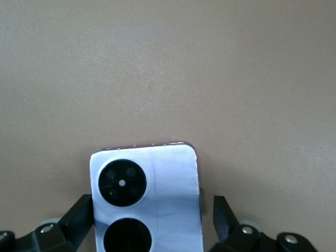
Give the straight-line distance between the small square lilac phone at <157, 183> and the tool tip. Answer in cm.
3.1 cm.

